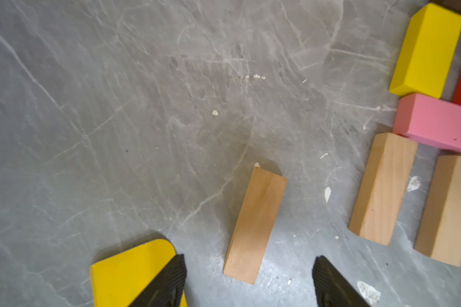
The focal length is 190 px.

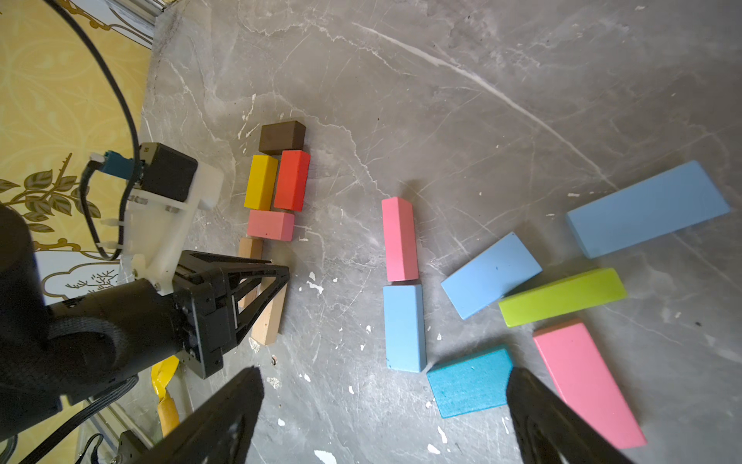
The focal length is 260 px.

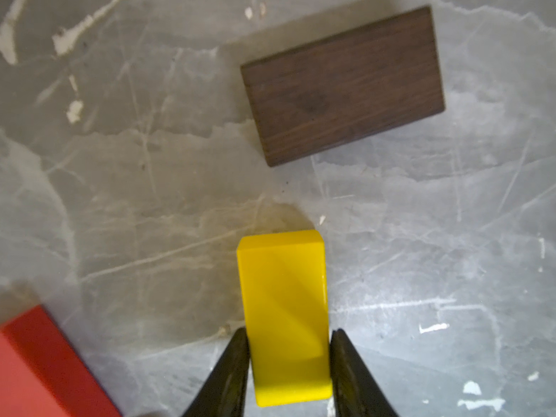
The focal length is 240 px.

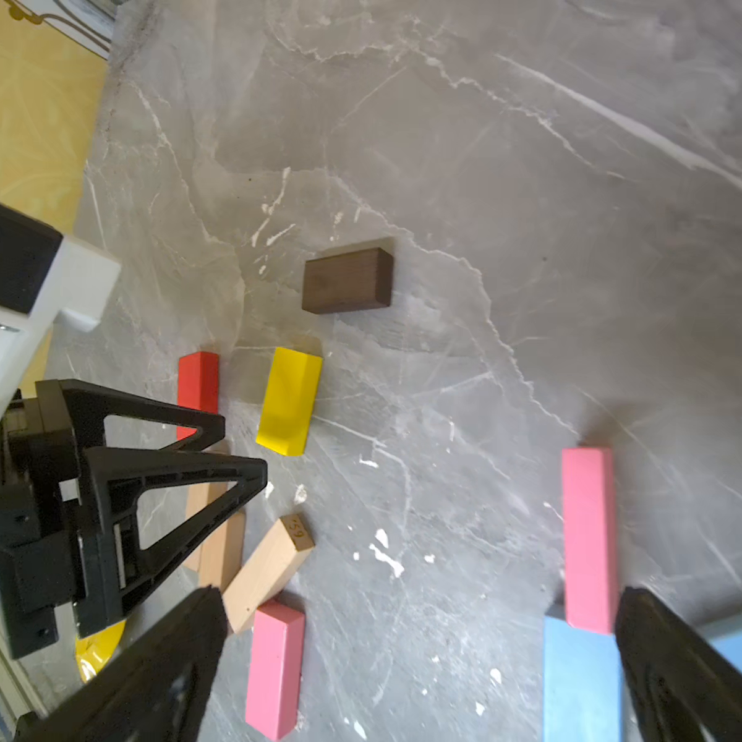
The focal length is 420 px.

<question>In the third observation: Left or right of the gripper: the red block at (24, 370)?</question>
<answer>Left, I think.</answer>
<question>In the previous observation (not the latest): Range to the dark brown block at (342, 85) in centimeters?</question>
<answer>Approximately 7.4 centimeters.</answer>
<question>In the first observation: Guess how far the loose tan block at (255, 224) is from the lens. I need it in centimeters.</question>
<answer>About 13.1 centimeters.</answer>
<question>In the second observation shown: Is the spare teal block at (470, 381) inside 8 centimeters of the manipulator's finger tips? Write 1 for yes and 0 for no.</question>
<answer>0</answer>
